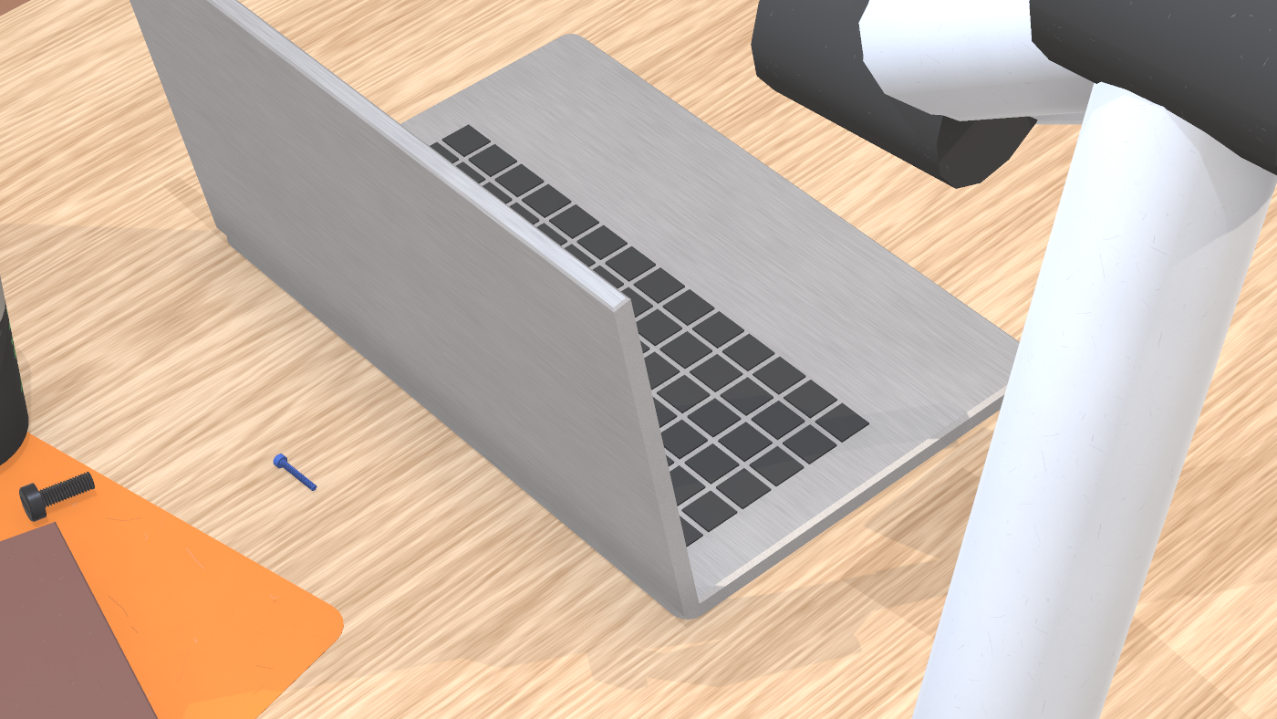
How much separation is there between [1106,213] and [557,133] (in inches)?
25.42

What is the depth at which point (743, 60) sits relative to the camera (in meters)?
1.445

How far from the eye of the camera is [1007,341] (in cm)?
128.7

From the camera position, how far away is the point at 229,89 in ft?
3.955

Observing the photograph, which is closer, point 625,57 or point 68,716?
point 68,716

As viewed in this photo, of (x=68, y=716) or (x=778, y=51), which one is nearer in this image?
(x=778, y=51)

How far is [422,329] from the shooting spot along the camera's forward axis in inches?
47.52

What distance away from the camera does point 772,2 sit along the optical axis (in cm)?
92.5

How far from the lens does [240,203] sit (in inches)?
50.93

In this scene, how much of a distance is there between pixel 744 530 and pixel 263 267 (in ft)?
0.877

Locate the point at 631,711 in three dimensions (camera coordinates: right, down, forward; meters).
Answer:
(-0.003, 0.136, 1.155)

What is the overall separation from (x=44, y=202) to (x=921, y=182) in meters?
0.404

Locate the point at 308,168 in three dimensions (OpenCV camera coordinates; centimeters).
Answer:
(-13.2, -7.6, 119.0)

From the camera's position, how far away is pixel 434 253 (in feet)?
3.729

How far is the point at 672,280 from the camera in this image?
1313 mm

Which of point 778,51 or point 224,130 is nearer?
point 778,51

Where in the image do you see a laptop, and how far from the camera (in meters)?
(545, 348), 1.107 meters

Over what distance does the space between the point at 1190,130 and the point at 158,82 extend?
0.786 metres
